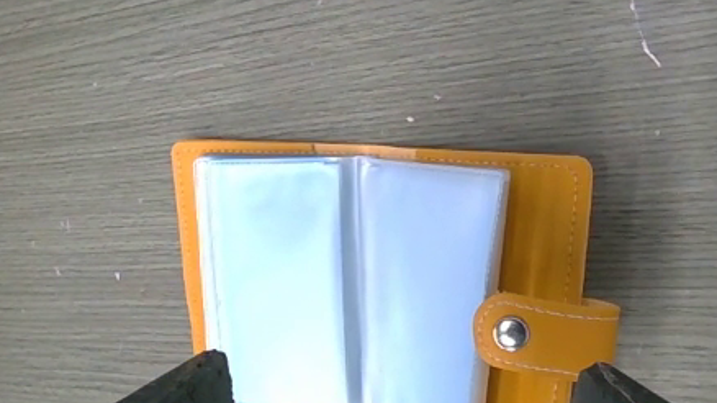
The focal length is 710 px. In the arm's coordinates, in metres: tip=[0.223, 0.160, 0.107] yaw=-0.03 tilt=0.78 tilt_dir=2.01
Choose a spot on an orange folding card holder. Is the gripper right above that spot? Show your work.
Orange folding card holder: pixel (573, 325)
Going straight down, the gripper lands at: (479, 325)
Gap right in the picture ≈ 0.024 m
Gap up in the picture ≈ 0.001 m
Picture right, in the arm's axes = (cos(yaw), sin(yaw)) = (cos(-0.03), sin(-0.03)) = (1.000, -0.030)
Picture up, in the arm's axes = (-sin(yaw), cos(yaw)) = (0.030, 1.000)
Move = gap right × picture right + gap up × picture up = 0.024 × (1.000, -0.030) + 0.001 × (0.030, 1.000) = (0.024, 0.000) m
New position = tip + move = (0.223, 0.160) + (0.024, 0.000) = (0.247, 0.160) m
Length of the move = √(0.024² + 0.000²) = 0.024 m
Lined up (within 0.02 m)? 0.024 ≥ 0.02, so no
